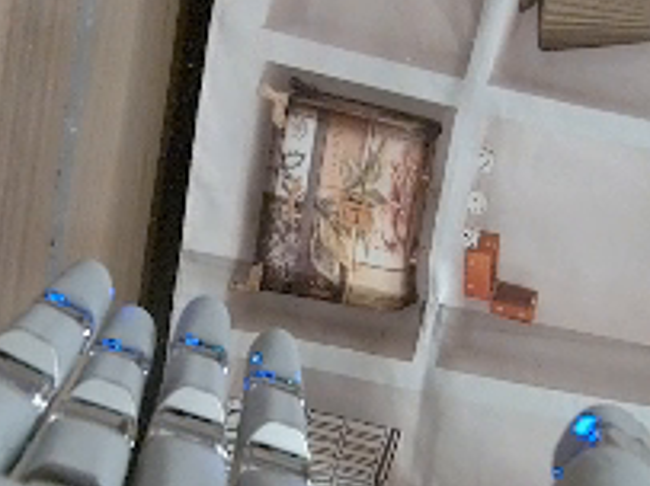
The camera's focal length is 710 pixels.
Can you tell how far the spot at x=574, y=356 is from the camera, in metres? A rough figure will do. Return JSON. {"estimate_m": 0.52}
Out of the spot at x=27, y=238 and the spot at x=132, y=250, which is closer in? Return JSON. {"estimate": "spot at x=27, y=238"}
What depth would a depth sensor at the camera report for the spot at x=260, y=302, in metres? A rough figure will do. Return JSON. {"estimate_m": 0.50}
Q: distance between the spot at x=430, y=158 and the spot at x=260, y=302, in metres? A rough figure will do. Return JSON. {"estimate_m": 0.16}
